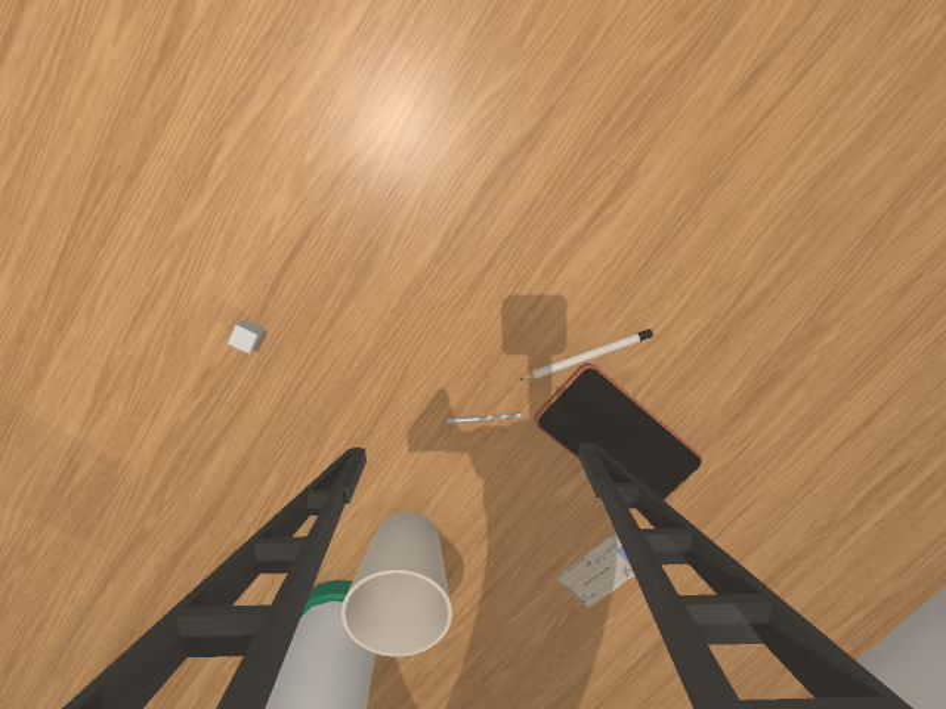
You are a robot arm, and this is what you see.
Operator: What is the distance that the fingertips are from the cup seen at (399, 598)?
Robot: 12.1 in.
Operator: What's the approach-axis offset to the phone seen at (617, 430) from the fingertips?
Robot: 8.5 in.
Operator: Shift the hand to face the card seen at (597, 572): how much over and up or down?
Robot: Right by 5.0 in, down by 10.0 in.
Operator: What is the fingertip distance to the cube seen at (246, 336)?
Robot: 10.2 in.
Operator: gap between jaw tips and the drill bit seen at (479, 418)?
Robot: 9.1 in.
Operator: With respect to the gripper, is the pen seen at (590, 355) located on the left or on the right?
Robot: Right.
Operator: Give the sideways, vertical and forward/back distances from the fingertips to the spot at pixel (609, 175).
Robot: Right by 4.1 in, up by 4.4 in, forward by 8.7 in.
